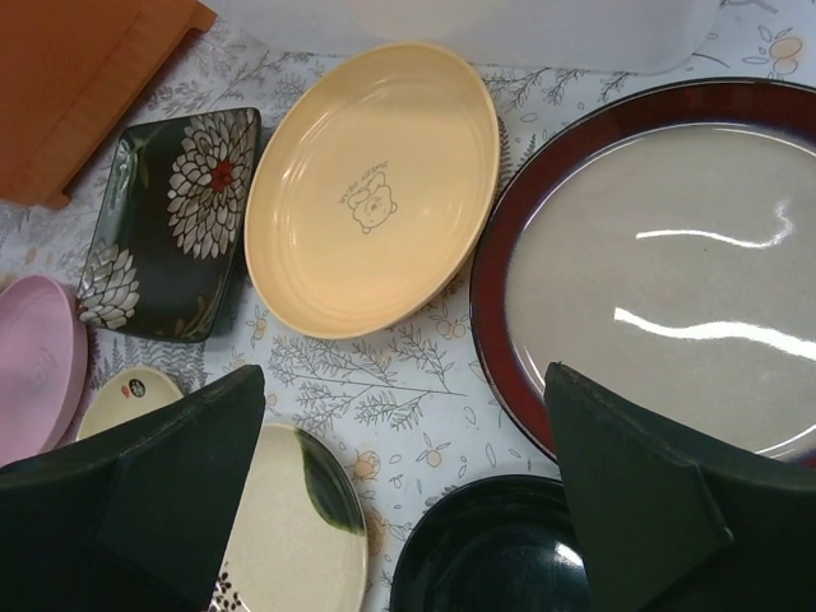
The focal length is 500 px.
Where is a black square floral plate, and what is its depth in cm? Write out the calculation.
Position in the image: (171, 213)
Opposite edges: (142, 335), (200, 115)
Span in the image = √((200 - 142)² + (335 - 115)²) = 228 px
Physical span ≈ 19.3 cm
Depth = focal length · physical span / span in the image = 500 · 19.3 / 228 = 42.3 cm
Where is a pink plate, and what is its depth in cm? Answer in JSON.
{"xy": [43, 341], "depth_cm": 50.7}
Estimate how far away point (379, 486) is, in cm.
30.3
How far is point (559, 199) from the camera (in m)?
0.27
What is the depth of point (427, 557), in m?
0.27
